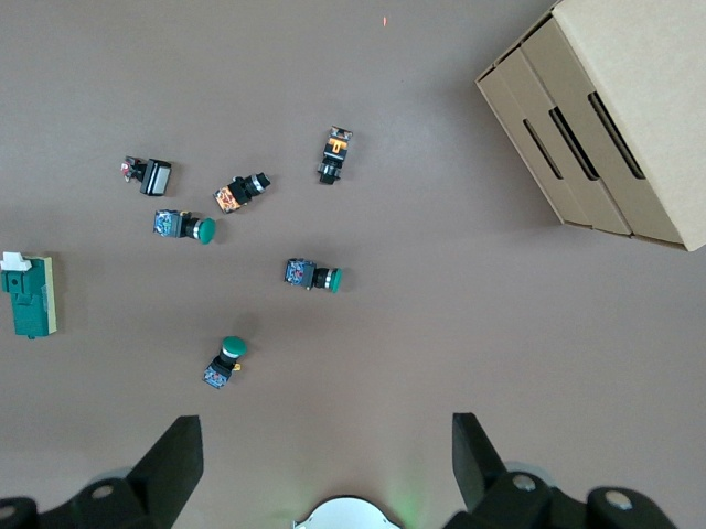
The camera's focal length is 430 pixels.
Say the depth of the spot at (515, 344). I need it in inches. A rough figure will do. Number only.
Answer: 26
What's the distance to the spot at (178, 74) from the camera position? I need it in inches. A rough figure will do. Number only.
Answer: 23
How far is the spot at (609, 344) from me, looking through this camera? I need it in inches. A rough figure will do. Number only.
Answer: 26
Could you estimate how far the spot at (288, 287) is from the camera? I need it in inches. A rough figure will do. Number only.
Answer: 26
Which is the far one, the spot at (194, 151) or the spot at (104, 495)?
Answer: spot at (194, 151)
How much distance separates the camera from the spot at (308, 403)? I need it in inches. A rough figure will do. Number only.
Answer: 27
